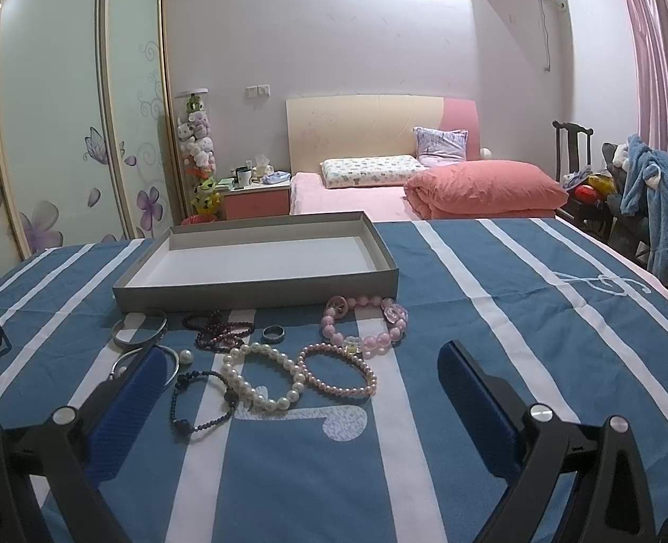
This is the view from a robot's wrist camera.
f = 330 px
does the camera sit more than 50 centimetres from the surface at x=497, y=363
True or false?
False
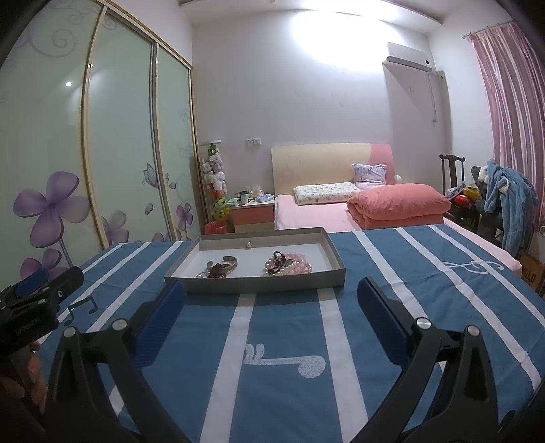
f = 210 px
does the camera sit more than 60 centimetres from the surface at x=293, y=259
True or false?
False
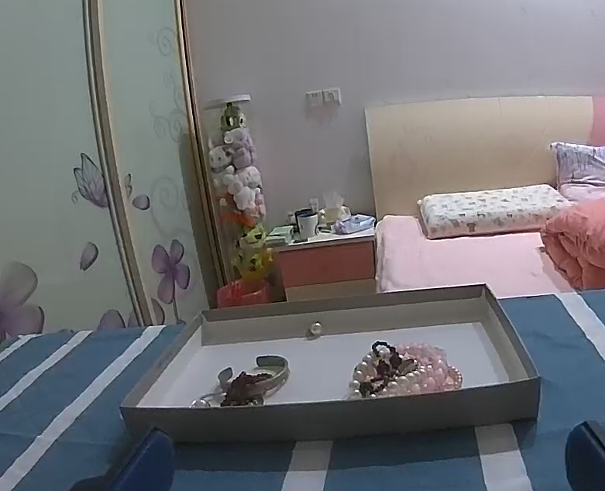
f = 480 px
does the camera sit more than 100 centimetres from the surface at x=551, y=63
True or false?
True
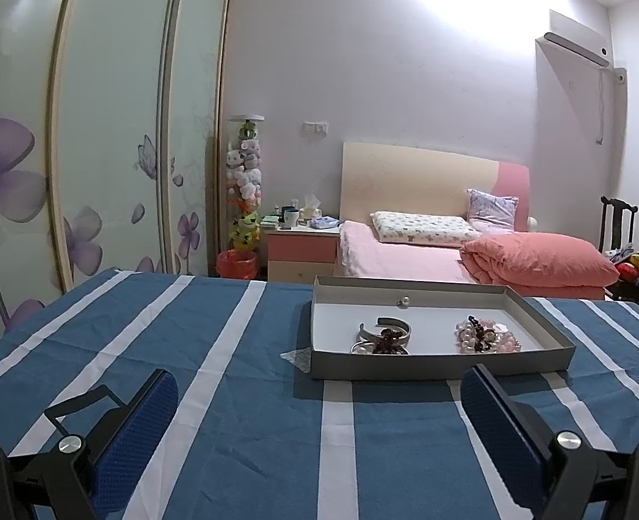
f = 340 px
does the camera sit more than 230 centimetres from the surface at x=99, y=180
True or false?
False
